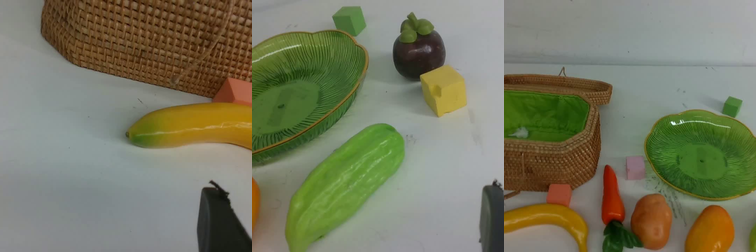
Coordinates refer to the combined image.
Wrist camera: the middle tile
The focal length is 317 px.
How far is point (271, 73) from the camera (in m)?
0.458
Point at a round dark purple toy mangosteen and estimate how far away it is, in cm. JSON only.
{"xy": [418, 56], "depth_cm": 35.7}
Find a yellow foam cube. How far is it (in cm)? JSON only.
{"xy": [444, 90], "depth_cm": 31.3}
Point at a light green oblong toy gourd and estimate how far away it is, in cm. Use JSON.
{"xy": [348, 178], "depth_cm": 24.4}
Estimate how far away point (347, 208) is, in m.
0.242
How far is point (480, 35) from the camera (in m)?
0.436
